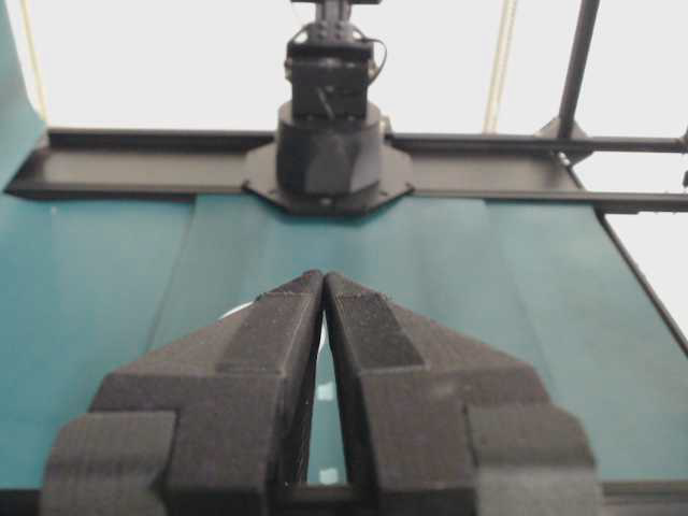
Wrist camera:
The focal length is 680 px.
Question: Work out which of point (44, 224) and point (588, 43) is closer to the camera.
Answer: Closer: point (44, 224)

Question: how far is point (555, 315) from point (40, 320) in real life
No need to be exact.
Answer: roughly 438 millimeters

Question: What's the z-distance of point (555, 315) from the camera? No need to be exact.
Answer: The depth is 589 millimeters.

